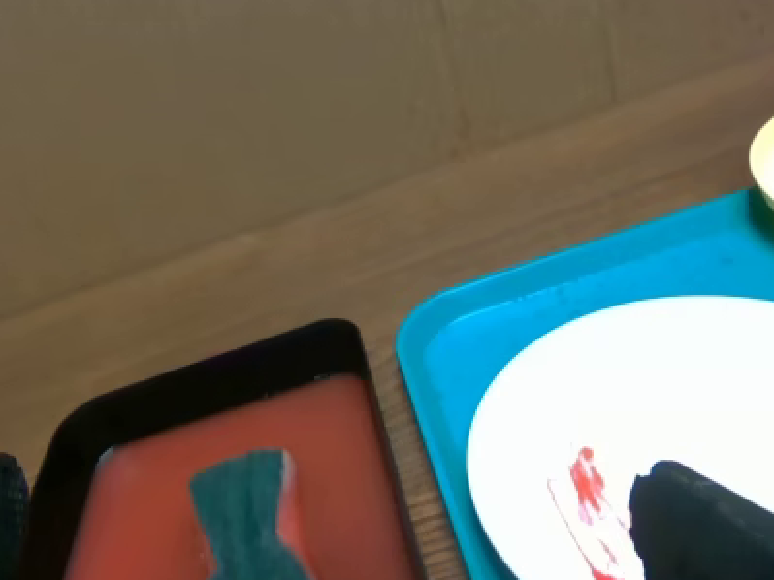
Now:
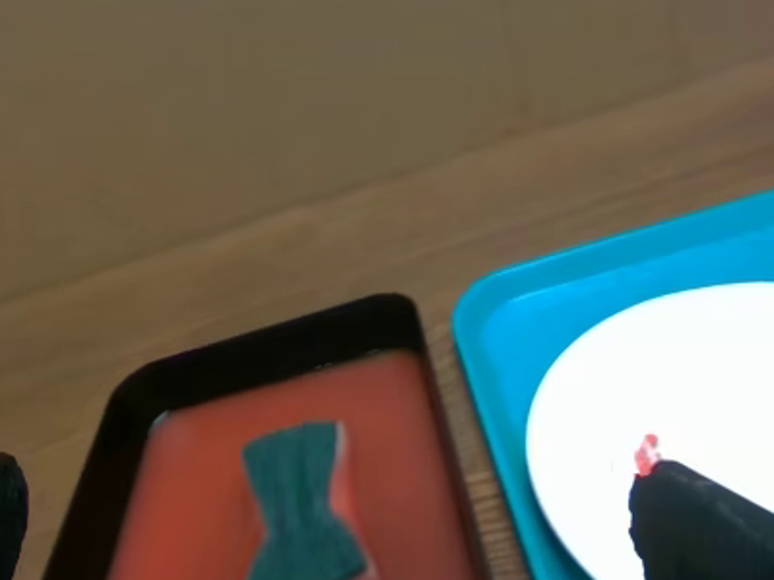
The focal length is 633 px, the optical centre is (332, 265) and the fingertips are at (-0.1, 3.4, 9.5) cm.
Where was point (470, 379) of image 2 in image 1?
[413, 401]
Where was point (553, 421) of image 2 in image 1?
[493, 439]
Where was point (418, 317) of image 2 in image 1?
[361, 341]
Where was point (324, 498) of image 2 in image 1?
[271, 528]
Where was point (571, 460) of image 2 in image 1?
[510, 478]
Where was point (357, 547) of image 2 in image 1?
[304, 577]
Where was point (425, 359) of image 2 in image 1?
[369, 383]
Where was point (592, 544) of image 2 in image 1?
[531, 562]
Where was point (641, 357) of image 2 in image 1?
[574, 373]
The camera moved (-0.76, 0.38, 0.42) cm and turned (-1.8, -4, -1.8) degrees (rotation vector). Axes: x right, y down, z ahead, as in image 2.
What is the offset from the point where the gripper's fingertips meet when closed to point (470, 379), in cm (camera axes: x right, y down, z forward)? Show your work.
Match in image 1: (413, 401)
Lens distortion: small
Without the rotation = (413, 401) rotated by (1.8, 4, 1.8) degrees = (454, 385)
Disparity in x = 454 - 470 = -16 px
Pixels from centre = 454 - 332 = 122 px
Depth = (focal length * move right - pixels from centre * move ahead) / disparity = (633 * (-0.76) - 122 * 0.42) / (-16) = (-481.08 - 51.24) / (-16) = -532.32 / (-16) = 33.3 cm
Right of the camera = (x - centre x) * depth / focal length = (470 - 332) * 33.3 / 633 = 7.3 cm
Down from the camera = (y - centre y) * depth / focal length = (379 - 265) * 33.3 / 633 = 6.0 cm
From the fingertips = (right, down, depth) - fingertips = (7.3, 6.0, 33.3) - (-0.1, 3.4, 9.5) = (7.4, 2.6, 23.8) cm
Would the fingertips close on that exact spot? no
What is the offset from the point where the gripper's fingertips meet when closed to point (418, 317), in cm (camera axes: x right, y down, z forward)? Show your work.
Match in image 1: (361, 341)
Lens distortion: small
Without the rotation = (361, 341) rotated by (1.8, 4, 1.8) degrees = (403, 323)
Disparity in x = 403 - 418 = -15 px
Pixels from centre = 403 - 332 = 71 px
Depth = (focal length * move right - pixels from centre * move ahead) / disparity = (633 * (-0.76) - 71 * 0.42) / (-15) = (-481.08 - 29.82) / (-15) = -510.9 / (-15) = 34.1 cm
Right of the camera = (x - centre x) * depth / focal length = (418 - 332) * 34.1 / 633 = 4.6 cm
Down from the camera = (y - centre y) * depth / focal length = (317 - 265) * 34.1 / 633 = 2.8 cm
From the fingertips = (right, down, depth) - fingertips = (4.6, 2.8, 34.1) - (-0.1, 3.4, 9.5) = (4.7, -0.6, 24.6) cm
Would the fingertips close on that exact spot? no
